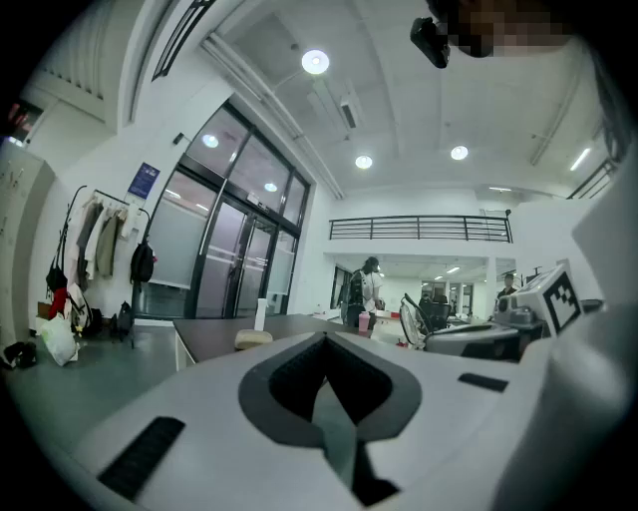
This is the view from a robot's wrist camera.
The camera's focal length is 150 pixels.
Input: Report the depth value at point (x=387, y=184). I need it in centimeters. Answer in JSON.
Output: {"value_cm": 474.4}
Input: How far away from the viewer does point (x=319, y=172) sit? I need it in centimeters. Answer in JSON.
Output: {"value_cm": 451.5}
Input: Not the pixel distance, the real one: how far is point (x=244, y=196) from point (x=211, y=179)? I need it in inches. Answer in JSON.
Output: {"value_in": 29.4}
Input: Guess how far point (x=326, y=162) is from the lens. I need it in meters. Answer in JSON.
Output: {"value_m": 4.441}
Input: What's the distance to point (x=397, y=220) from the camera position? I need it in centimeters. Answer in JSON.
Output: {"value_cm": 428.7}
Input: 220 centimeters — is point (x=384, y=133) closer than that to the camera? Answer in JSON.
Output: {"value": false}
